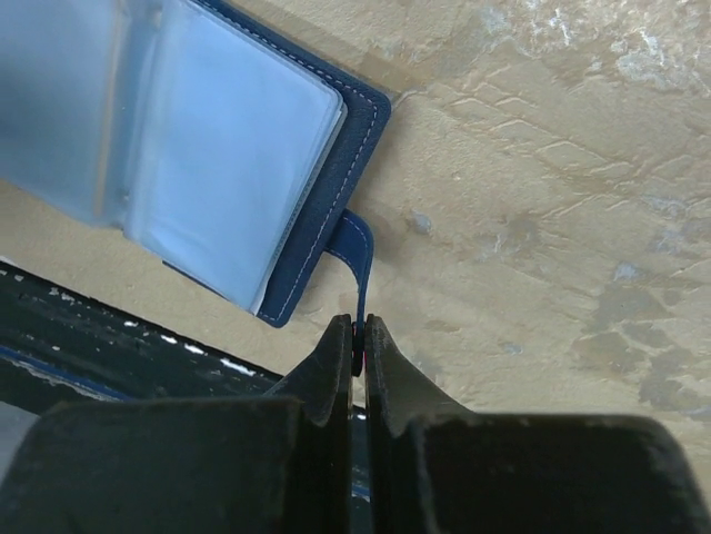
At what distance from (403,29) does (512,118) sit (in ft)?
0.140

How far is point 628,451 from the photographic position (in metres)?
0.031

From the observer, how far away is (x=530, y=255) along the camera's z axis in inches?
6.32

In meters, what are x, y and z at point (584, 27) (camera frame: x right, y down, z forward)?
(0.061, -0.068, 0.120)

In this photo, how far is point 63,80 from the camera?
14.2 cm

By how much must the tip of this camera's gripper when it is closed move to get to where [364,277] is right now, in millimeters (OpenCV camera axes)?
(2, -17, 6)

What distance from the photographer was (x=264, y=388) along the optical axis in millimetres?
225

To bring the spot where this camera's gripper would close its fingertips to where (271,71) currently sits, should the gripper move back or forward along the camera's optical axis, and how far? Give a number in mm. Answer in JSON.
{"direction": "back", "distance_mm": 23}

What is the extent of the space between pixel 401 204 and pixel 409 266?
1.05 inches

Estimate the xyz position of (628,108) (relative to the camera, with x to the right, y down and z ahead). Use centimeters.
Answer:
(7.9, -4.9, 12.9)

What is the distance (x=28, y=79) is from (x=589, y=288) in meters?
0.210

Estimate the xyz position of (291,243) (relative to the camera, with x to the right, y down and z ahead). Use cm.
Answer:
(-2.6, -1.1, 15.5)

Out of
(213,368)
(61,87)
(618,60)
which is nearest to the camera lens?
(618,60)

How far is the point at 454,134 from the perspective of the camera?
0.142 meters

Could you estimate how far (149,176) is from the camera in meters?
0.156

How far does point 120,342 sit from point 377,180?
16.4 centimetres

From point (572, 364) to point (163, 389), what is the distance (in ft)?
0.686

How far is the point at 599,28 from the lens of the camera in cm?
11.9

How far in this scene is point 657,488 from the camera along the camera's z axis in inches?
1.16

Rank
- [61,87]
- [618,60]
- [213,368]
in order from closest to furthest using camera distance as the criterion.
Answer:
1. [618,60]
2. [61,87]
3. [213,368]

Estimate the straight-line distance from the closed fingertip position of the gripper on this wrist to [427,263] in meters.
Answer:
0.040

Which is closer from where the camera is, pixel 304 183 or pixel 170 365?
pixel 304 183

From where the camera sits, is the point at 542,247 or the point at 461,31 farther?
the point at 542,247

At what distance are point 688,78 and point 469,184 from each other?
0.067 m

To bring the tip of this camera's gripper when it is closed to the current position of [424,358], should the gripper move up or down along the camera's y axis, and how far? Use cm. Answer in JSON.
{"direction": "down", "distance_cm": 2.0}

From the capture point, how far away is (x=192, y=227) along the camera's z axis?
6.38 inches

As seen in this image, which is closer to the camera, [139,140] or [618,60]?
[618,60]
